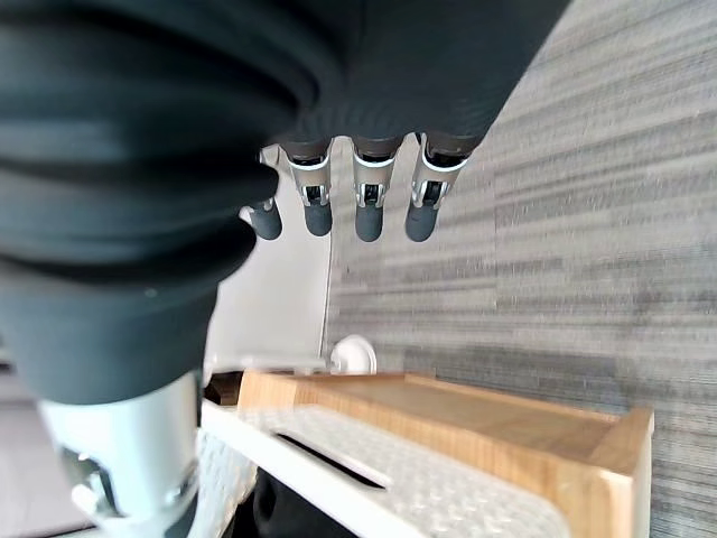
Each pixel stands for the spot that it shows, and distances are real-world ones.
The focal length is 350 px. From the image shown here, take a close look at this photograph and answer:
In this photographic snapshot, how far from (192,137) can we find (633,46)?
754 millimetres

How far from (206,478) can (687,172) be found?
68.2cm

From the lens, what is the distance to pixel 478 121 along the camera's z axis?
0.244 feet

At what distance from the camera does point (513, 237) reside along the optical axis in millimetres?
620

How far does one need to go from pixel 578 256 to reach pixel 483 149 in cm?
26.8

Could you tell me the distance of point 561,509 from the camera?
0.613 ft

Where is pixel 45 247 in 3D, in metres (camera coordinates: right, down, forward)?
(-0.034, -0.004, 0.040)

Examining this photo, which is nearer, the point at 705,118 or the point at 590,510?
the point at 590,510

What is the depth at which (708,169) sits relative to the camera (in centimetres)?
45.9

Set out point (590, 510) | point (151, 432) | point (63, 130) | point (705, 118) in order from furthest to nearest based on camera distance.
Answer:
point (705, 118) > point (590, 510) > point (151, 432) > point (63, 130)

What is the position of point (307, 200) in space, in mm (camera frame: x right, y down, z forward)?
(-16, -40, 166)

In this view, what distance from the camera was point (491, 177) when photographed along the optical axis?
0.663m

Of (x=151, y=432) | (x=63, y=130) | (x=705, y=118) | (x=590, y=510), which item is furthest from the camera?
(x=705, y=118)

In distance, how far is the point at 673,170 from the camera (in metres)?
0.485

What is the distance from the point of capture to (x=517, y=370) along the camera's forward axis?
0.589m

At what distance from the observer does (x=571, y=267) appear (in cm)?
55.6

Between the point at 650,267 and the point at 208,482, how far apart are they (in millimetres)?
604

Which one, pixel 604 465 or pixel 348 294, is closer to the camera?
pixel 604 465

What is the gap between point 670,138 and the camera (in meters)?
0.490

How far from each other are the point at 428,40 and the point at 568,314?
0.611 metres

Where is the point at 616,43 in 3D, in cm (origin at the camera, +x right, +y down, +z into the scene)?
(42.8, -37.8, 54.7)

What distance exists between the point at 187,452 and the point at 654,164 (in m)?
0.673

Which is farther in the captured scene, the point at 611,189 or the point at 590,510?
the point at 611,189
